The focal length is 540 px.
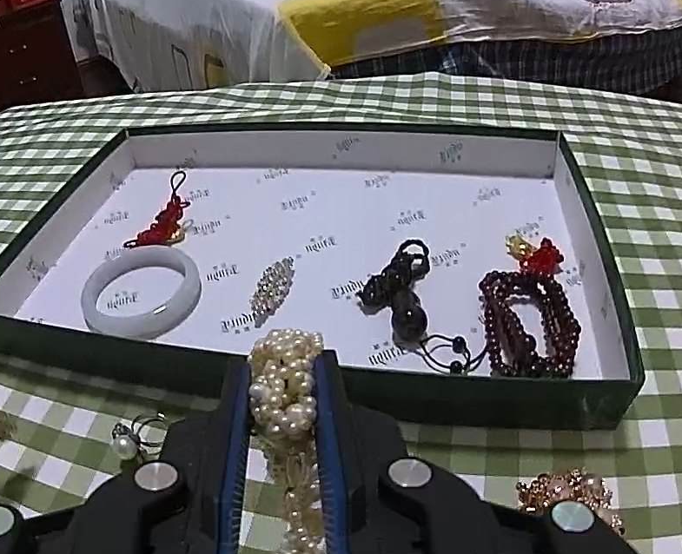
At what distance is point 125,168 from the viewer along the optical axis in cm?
38.9

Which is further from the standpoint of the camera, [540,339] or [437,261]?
[437,261]

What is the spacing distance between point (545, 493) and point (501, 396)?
0.04 m

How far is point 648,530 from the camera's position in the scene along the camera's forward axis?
16.6cm

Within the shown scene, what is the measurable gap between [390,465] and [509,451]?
0.15 meters

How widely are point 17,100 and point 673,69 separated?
2.30 meters

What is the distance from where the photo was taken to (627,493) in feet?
0.59

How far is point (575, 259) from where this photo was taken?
0.29 metres

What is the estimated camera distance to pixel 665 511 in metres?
0.17

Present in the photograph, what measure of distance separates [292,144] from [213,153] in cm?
6.3

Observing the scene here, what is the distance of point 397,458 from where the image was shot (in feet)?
0.27

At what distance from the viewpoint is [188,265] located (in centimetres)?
28.8

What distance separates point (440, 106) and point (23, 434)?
0.45 m

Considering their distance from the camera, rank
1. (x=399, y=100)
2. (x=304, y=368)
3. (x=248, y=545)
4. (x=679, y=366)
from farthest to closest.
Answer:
1. (x=399, y=100)
2. (x=679, y=366)
3. (x=248, y=545)
4. (x=304, y=368)

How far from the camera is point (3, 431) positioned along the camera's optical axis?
0.703 ft

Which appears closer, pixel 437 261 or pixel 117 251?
pixel 437 261

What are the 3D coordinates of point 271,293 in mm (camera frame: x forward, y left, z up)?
(279, 37, -9)

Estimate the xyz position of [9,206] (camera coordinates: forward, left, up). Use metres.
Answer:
(0.380, 0.276, 0.057)

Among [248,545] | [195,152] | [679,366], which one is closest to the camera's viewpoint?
[248,545]

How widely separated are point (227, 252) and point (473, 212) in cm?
15.4

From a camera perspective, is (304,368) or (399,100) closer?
(304,368)

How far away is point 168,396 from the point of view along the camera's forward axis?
23.3cm

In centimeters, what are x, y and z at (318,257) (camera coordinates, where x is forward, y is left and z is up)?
(30.2, 1.3, 1.1)
